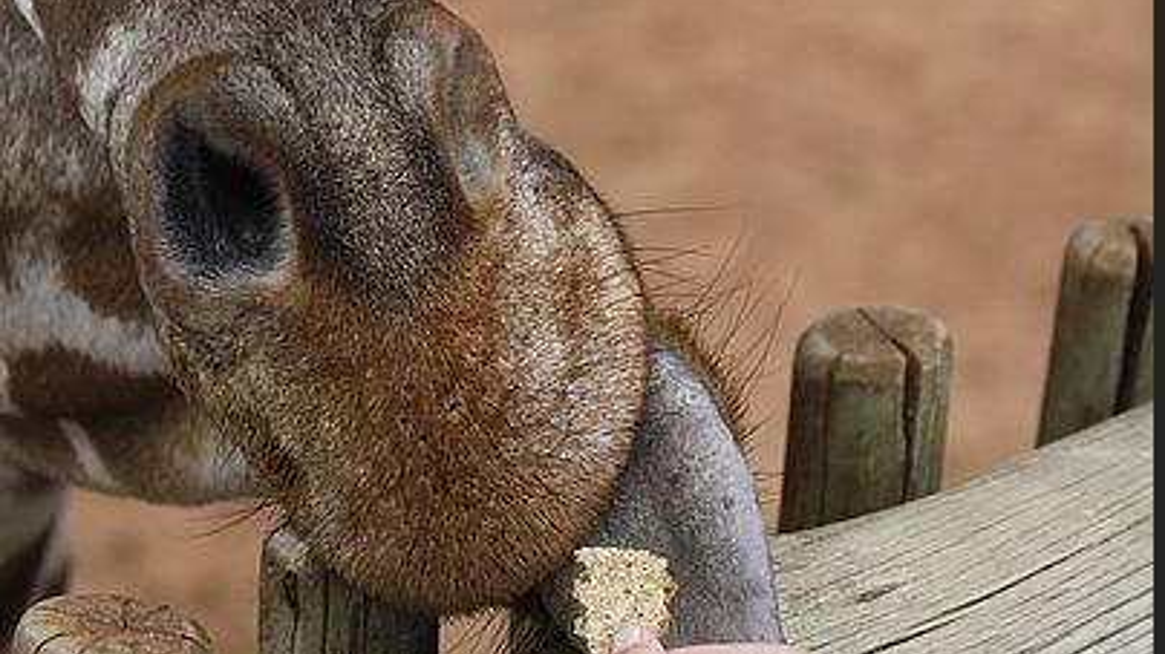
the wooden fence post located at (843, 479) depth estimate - 6 ft
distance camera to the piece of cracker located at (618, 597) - 5 ft
